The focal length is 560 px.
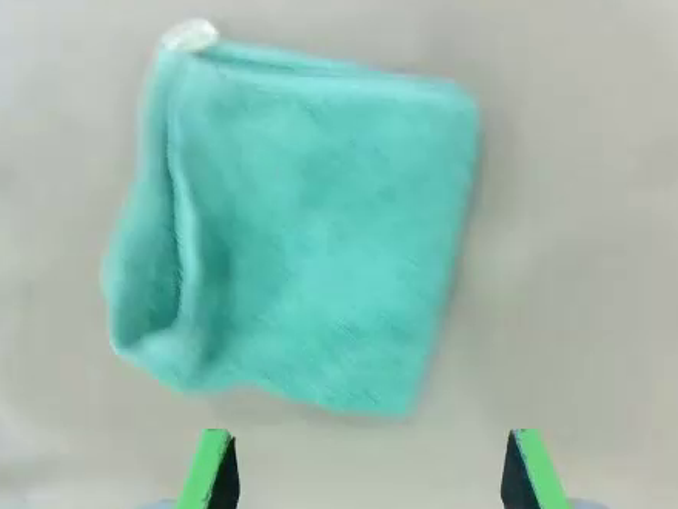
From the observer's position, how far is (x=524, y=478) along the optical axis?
0.376 ft

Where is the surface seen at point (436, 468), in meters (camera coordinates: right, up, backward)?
(0.055, -0.121, -0.298)

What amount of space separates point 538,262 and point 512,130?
0.071m

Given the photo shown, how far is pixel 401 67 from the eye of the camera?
284 mm

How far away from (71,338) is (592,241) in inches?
12.53

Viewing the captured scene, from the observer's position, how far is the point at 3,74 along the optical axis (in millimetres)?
326

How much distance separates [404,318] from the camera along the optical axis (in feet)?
0.907

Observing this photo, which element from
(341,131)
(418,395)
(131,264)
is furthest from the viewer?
(418,395)

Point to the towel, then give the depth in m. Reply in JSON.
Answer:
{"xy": [296, 227], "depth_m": 0.282}

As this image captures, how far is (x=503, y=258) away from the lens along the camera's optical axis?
283 millimetres

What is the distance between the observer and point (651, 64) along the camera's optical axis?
0.261 m

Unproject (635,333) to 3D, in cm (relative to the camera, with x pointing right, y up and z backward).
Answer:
(16.3, -4.2, -27.4)

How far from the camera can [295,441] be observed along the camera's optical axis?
1.018ft

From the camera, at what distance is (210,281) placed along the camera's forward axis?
0.266 metres

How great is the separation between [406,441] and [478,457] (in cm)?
4.3

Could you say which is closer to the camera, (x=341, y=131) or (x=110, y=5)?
(x=341, y=131)

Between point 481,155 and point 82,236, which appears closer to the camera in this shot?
point 481,155

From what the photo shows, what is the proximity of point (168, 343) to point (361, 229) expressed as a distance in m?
0.109
